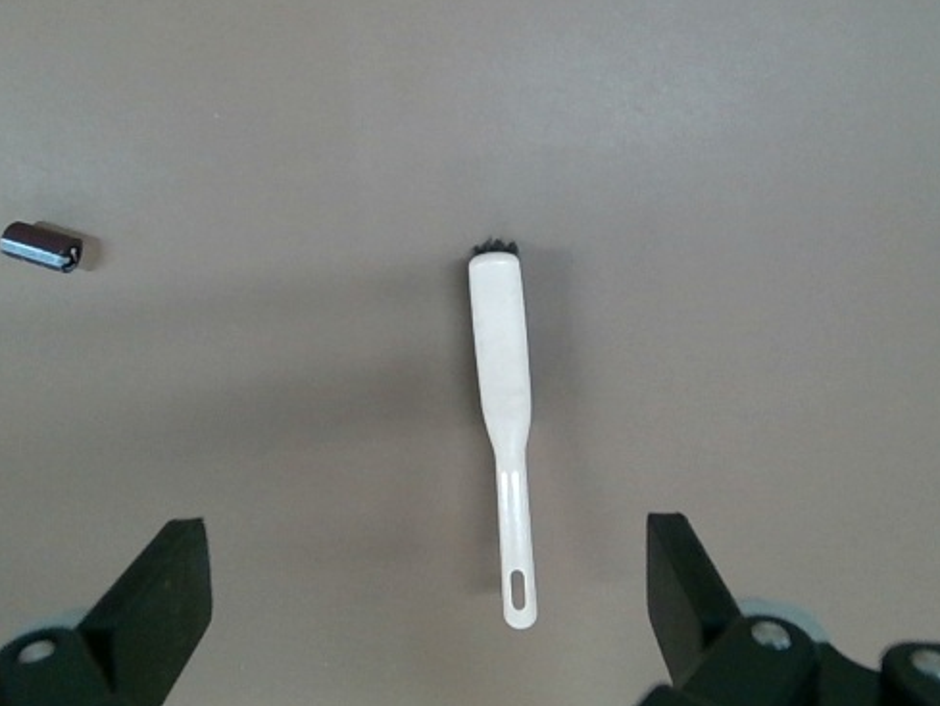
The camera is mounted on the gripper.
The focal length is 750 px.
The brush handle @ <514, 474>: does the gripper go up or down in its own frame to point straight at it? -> Down
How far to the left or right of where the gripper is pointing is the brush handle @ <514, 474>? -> Right 0.041m
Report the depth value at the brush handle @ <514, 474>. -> 0.554m
